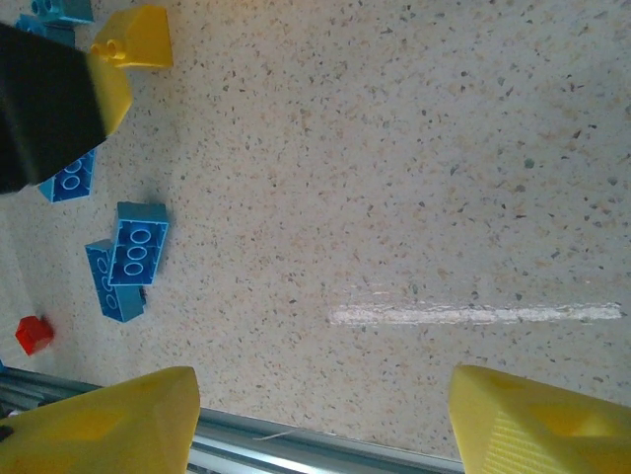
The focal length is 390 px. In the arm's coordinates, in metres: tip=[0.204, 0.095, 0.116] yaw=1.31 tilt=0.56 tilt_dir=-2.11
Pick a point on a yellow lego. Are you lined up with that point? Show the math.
Yellow lego: pixel (134, 39)
Spot straight below the gripper: (440, 252)
Offset right in the image ≈ -0.166 m
Offset up in the image ≈ 0.103 m
Image right, in the arm's axes = (cos(yaw), sin(yaw)) = (cos(1.31), sin(1.31)) = (0.258, 0.966)
Image up, in the arm's axes = (-sin(yaw), cos(yaw)) = (-0.966, 0.258)
Move = offset right · image right + offset up · image up = -0.166 · (0.258, 0.966) + 0.103 · (-0.966, 0.258) = (-0.142, -0.134) m
Target = tip + move = (0.204, 0.095) + (-0.142, -0.134) = (0.062, -0.039) m
Distance to move = √((-0.142)² + (-0.134)²) = 0.195 m
Lined up (within 0.02 m)? 0.195 ≥ 0.02, so no
